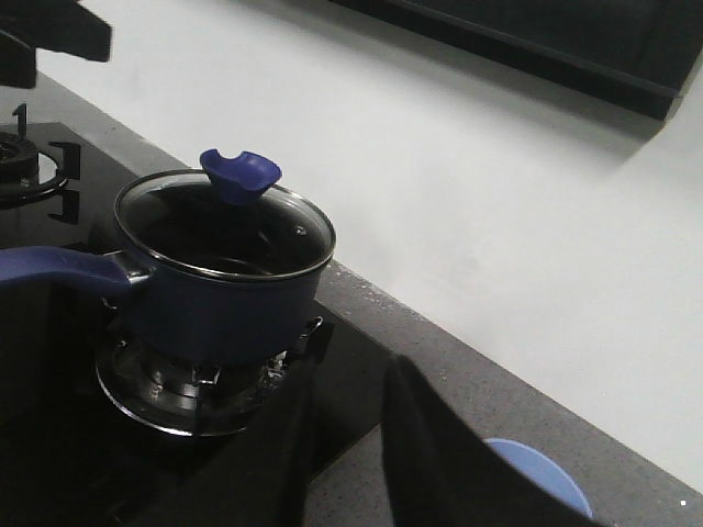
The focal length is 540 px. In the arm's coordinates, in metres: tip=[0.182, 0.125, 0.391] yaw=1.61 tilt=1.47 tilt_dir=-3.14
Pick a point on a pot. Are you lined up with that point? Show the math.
Pot: at (214, 302)
Where the gripper would land if lowered straight down: below the picture
Offset right in the picture ≈ -0.055 m
Offset up in the picture ≈ 0.218 m
Picture right, in the arm's axes = (cos(yaw), sin(yaw)) = (cos(1.61), sin(1.61)) = (-0.039, 0.999)
Picture up, in the arm's axes = (-sin(yaw), cos(yaw)) = (-0.999, -0.039)
Move = offset right · picture right + offset up · picture up = -0.055 · (-0.039, 0.999) + 0.218 · (-0.999, -0.039) = (-0.216, -0.063) m
New position = tip + move = (0.182, 0.125) + (-0.216, -0.063) = (-0.034, 0.062) m
Length of the move = √((-0.216)² + (-0.063)²) = 0.225 m
Lined up (within 0.02 m)? 0.225 ≥ 0.02, so no
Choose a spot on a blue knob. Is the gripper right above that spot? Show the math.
Blue knob: at (240, 177)
Where the gripper would land if lowered straight down: below the picture
Offset right in the picture ≈ -0.066 m
Offset up in the picture ≈ 0.288 m
Picture right, in the arm's axes = (cos(yaw), sin(yaw)) = (cos(1.61), sin(1.61)) = (-0.039, 0.999)
Picture up, in the arm's axes = (-sin(yaw), cos(yaw)) = (-0.999, -0.039)
Move = offset right · picture right + offset up · picture up = -0.066 · (-0.039, 0.999) + 0.288 · (-0.999, -0.039) = (-0.285, -0.077) m
New position = tip + move = (0.182, 0.125) + (-0.285, -0.077) = (-0.103, 0.048) m
Length of the move = √((-0.285)² + (-0.077)²) = 0.295 m
Lined up (within 0.02 m)? 0.295 ≥ 0.02, so no
